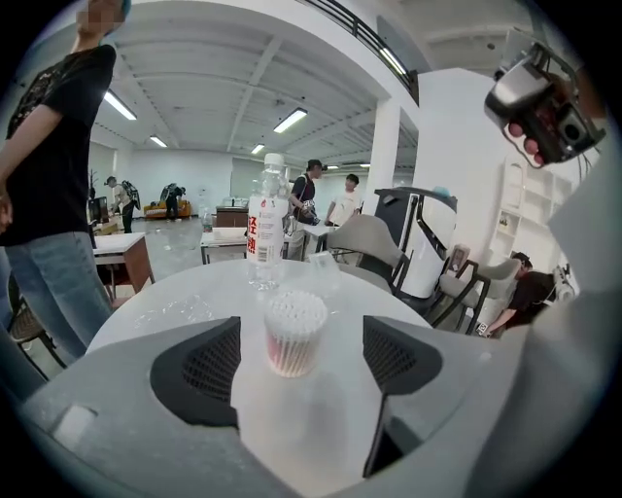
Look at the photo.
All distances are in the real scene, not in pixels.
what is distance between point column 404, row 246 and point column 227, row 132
4.96 m
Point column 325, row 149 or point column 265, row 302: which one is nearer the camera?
Point column 265, row 302
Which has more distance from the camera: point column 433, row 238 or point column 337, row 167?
Point column 337, row 167
